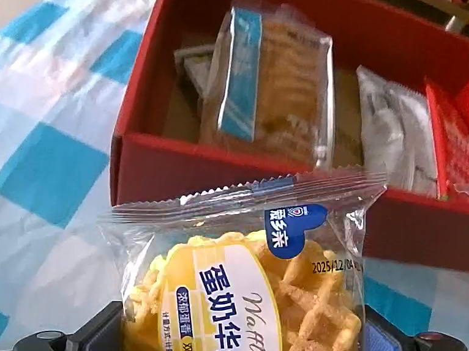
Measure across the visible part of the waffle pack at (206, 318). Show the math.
True size: about 6.9 cm
Edges: (122, 330), (361, 299)
Size in the image = sqrt((361 - 122)^2 + (330 - 299)^2) = 241 px
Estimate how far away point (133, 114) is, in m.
0.200
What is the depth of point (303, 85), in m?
0.259
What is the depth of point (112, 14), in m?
0.329
